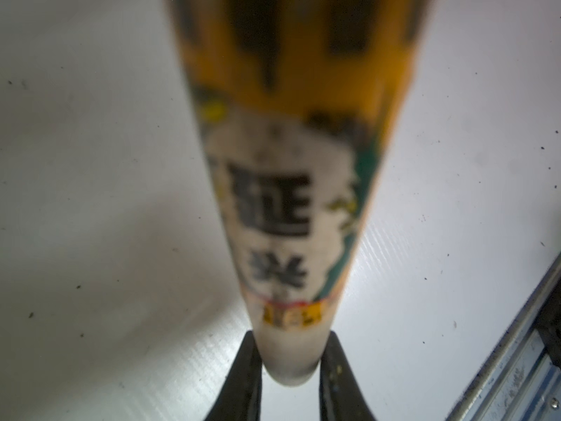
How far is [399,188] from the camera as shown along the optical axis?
0.17m

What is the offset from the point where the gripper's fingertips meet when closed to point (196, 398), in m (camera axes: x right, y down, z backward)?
(-0.049, 0.044, -0.033)

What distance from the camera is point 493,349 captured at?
200mm

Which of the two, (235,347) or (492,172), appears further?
(492,172)

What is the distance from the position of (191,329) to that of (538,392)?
32.1 cm

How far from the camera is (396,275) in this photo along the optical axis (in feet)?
0.56

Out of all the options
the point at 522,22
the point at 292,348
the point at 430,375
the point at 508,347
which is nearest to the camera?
the point at 292,348

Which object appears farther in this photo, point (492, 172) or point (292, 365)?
point (492, 172)

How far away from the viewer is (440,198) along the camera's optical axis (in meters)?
0.19

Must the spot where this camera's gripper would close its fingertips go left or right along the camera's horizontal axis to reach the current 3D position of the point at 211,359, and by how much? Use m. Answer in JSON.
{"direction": "left", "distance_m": 0.042}

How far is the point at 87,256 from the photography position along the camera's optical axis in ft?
0.38

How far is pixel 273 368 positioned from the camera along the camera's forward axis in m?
0.07

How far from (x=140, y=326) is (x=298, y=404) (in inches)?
3.93

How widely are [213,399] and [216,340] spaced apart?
29 mm

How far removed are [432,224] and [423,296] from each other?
0.05 m

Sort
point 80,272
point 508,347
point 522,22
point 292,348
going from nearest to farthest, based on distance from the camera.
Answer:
point 292,348, point 80,272, point 508,347, point 522,22

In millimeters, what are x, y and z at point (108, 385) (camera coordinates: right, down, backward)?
(-83, 79, -118)

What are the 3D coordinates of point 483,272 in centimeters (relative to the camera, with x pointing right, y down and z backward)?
(17.9, 5.1, -19.9)

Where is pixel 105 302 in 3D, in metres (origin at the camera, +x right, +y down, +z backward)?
(-0.085, 0.042, -0.118)

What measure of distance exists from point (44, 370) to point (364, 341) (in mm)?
173

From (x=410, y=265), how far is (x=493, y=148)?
140mm

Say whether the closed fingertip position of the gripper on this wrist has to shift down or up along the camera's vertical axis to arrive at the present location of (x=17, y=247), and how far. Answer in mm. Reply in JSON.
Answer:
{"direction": "up", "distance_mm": 35}

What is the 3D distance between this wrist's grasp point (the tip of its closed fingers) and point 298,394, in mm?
71

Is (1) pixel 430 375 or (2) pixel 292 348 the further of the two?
(1) pixel 430 375

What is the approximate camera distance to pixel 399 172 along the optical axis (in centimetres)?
17.5

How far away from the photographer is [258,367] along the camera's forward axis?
0.07 metres

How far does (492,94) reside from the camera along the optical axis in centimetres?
21.1
